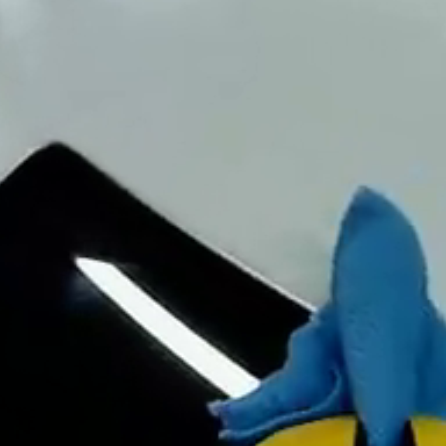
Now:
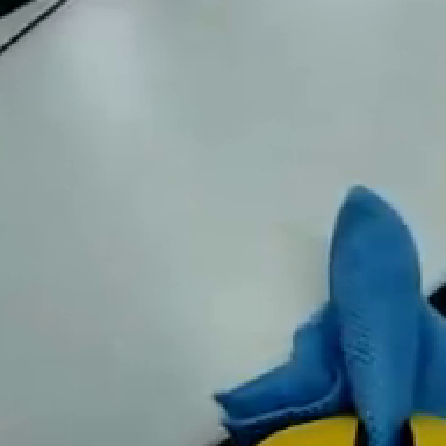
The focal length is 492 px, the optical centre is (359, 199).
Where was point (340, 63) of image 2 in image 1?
[20, 44]
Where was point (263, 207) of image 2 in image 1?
out of view
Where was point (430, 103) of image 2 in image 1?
[65, 51]
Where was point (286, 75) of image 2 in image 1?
out of view
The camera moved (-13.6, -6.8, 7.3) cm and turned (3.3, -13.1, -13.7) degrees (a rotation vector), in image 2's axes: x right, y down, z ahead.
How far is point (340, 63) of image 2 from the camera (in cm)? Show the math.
Match in image 1: (20, 44)
Lens distortion: too large to triangulate
Depth ≈ 26.6 cm
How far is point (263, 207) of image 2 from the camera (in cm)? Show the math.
Match in image 1: out of view, so can't triangulate
Depth ≈ 19.1 cm
